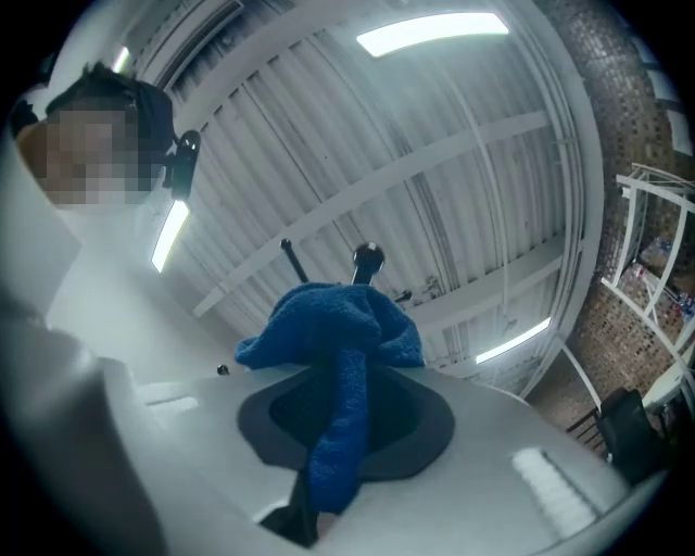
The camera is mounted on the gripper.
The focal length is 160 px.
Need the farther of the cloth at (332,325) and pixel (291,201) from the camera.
pixel (291,201)
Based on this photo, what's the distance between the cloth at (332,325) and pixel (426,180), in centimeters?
168.0
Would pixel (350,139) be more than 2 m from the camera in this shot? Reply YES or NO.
NO
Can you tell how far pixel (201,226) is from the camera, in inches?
65.2
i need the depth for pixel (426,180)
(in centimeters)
131.7
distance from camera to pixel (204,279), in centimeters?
210.2
